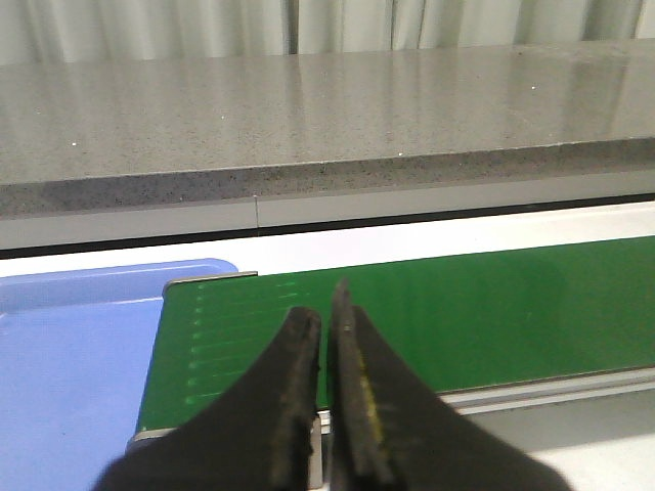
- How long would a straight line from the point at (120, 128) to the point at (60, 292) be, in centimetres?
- Roughly 27.9 centimetres.
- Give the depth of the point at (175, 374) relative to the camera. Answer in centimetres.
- Roughly 33.9 centimetres.
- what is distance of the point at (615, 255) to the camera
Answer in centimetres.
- Roughly 44.5 centimetres.
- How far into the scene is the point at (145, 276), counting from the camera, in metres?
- Roughly 0.506 metres.
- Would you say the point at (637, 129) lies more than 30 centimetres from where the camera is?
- Yes.
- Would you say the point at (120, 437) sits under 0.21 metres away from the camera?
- No.
